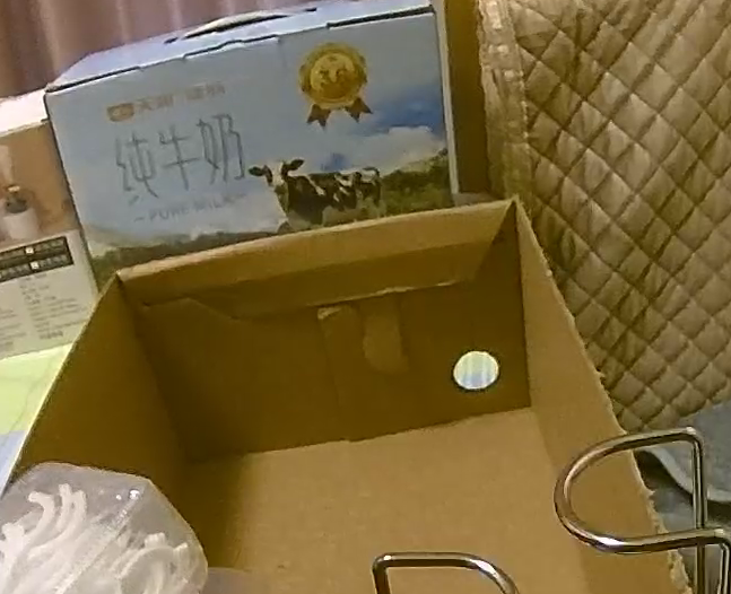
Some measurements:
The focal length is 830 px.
### What's the distance to the spot at column 257, row 326 from the camera position?
~17.5 in.

### Would the spot at column 174, row 308 be more than 9.6 in from the camera in this shot?
Yes.

### Which is nearer in depth, the spot at column 431, row 386 or the spot at column 123, row 63?
The spot at column 431, row 386.

